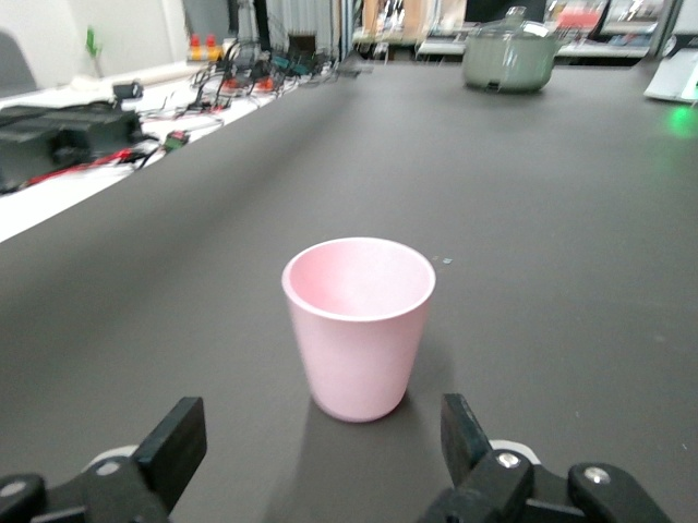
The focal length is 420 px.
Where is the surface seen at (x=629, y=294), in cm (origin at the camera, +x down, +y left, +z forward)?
(2.3, -22.2, 33.5)

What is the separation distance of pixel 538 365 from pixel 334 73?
144.3cm

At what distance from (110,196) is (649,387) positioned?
0.570m

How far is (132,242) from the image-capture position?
16.30 inches

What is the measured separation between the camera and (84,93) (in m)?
1.196

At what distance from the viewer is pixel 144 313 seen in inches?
12.48

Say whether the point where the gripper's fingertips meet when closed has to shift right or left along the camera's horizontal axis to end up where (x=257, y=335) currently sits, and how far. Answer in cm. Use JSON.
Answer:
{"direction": "left", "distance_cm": 5.6}

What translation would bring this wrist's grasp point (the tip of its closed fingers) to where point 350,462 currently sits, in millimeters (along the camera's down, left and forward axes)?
(37, -9, 48)

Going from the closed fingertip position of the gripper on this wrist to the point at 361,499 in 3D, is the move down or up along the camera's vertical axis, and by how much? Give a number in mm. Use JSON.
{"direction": "down", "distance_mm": 47}

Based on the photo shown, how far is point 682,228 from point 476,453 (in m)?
0.454

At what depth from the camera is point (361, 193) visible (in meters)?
0.522

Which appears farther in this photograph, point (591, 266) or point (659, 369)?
point (591, 266)

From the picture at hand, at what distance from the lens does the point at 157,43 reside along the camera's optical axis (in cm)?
248.2

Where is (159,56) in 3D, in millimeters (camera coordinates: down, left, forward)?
(-1263, 1158, 2517)

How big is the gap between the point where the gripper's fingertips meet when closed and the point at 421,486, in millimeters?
71

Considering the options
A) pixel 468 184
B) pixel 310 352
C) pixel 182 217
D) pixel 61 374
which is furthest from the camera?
pixel 468 184

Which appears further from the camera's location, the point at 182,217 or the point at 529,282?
the point at 182,217

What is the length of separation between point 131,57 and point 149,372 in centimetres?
291.8

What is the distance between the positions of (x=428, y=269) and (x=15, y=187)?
0.581 m

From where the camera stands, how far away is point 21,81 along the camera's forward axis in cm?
200.0

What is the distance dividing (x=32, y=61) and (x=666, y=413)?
3.052 meters

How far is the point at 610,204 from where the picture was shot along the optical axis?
1.613 feet

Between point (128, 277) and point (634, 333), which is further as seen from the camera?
point (128, 277)

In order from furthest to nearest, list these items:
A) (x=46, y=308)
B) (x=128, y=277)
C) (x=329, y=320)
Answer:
(x=128, y=277), (x=46, y=308), (x=329, y=320)

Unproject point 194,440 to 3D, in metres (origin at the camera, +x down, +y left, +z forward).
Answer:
(0.059, 0.053, 0.141)

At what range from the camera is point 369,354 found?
196 mm

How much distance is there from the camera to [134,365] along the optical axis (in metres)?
0.270
